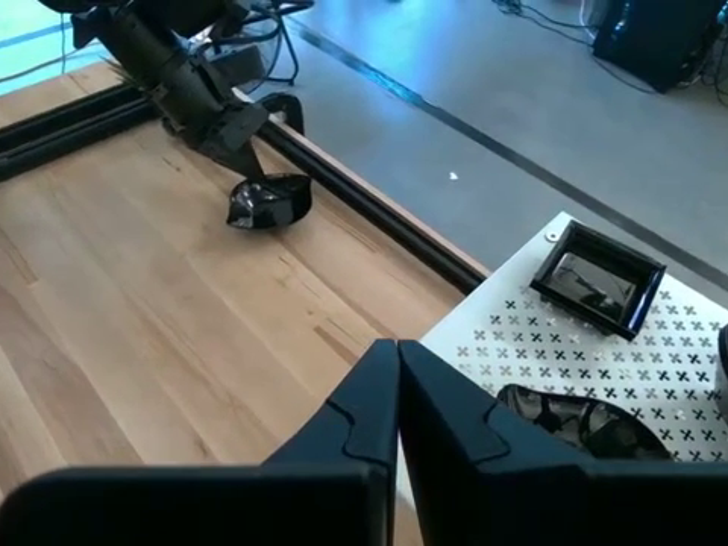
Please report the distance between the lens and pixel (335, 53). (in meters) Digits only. 2.530
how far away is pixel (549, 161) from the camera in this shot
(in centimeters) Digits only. 205.2
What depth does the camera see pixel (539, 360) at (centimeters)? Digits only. 27.9
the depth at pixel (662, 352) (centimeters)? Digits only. 28.6
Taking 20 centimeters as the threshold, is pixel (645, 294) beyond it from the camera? yes
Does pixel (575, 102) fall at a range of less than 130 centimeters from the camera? no
